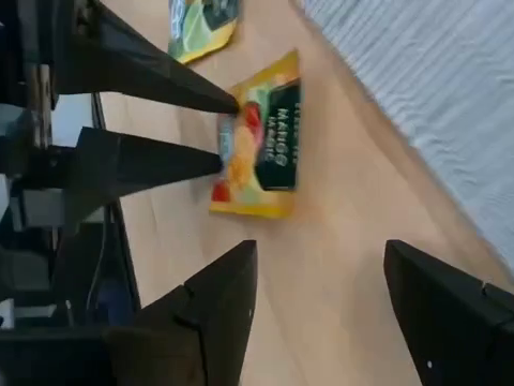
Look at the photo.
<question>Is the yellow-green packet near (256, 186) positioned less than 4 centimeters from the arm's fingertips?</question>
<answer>no</answer>
